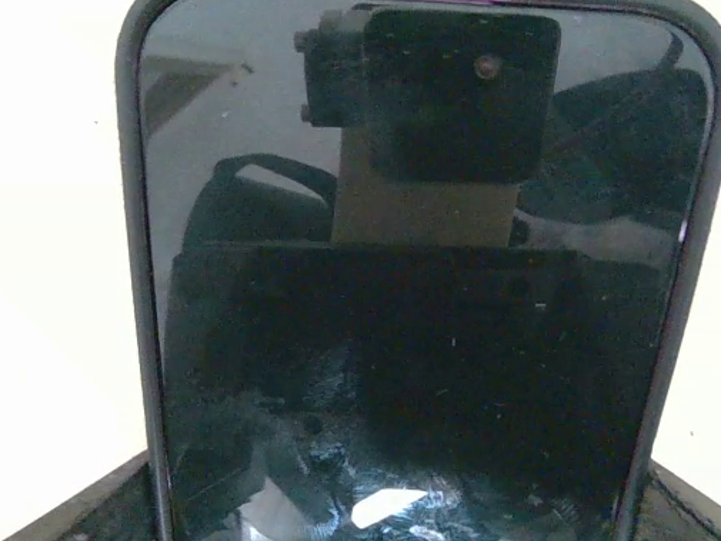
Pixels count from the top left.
depth from camera for the dark phone at pixel (420, 310)
Report lengths in millimeters. A rough figure will do.
75
Depth of the spot at (684, 244) from the viewer in millimeters? A rough figure will do.
70
How far does the dark phone at pixel (420, 310) sit from the spot at (451, 106) in millimeters? A rough figure will do.
26
Please report the distance between the lens and the spot at (567, 10). Report lengths in millimeters. A rough figure will do.
64
